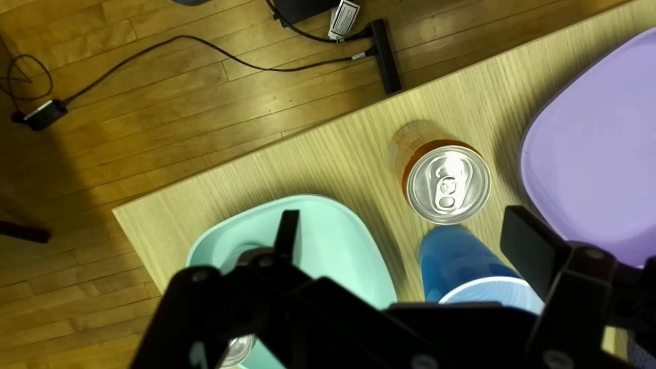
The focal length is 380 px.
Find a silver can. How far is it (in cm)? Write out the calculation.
Position in the image: (449, 183)
Edges: (419, 214), (478, 154)
Span in pixels = sqrt((478 - 419)**2 + (214 - 154)**2) = 84 px
Real span ~ 5.3 cm
Depth = focal length * real span / span in pixels = 380 * 5.3 / 84 = 24.0 cm
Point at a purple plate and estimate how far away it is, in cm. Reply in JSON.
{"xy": [588, 146], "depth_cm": 33.1}
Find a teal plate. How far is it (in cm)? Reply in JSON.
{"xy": [338, 254], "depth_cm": 37.4}
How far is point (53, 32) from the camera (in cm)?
103.1
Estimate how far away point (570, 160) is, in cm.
33.5
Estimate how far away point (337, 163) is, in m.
0.35
